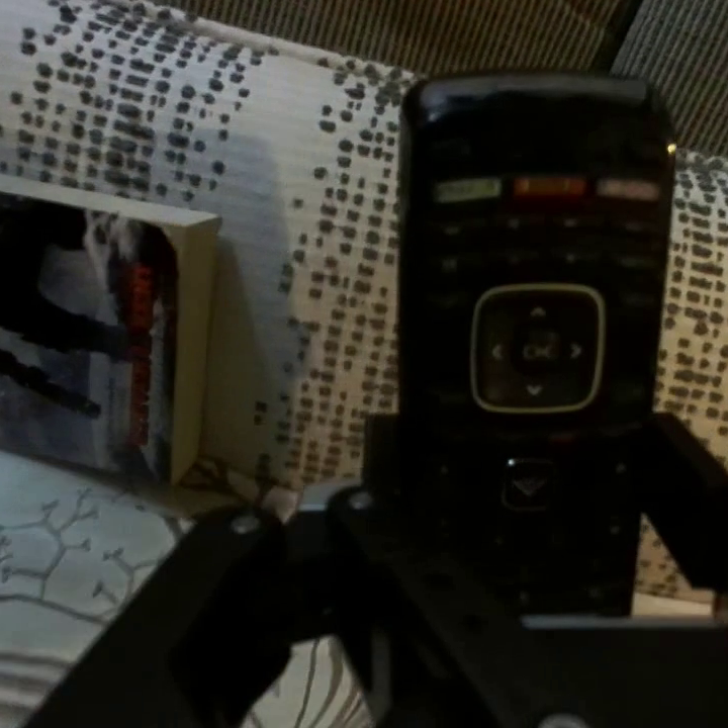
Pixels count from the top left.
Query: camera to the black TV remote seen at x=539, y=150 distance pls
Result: 0.139 meters
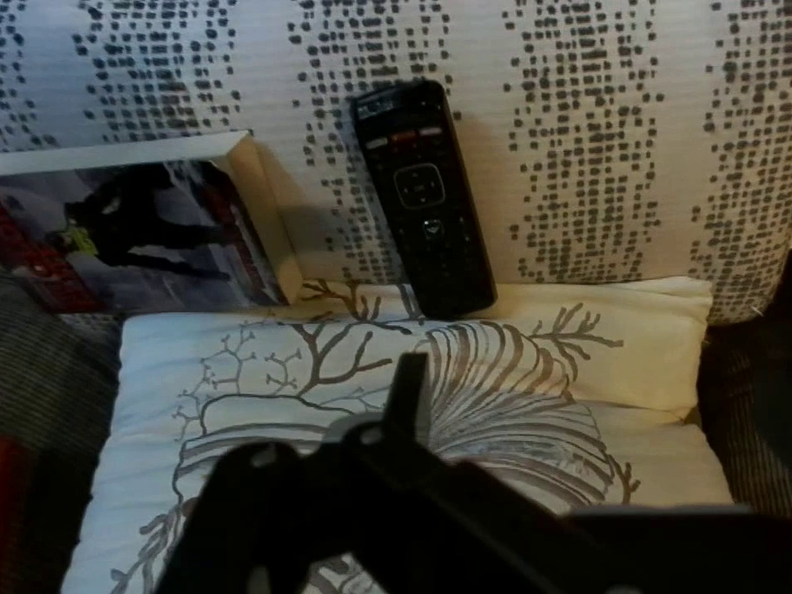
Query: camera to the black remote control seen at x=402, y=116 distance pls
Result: 0.324 meters
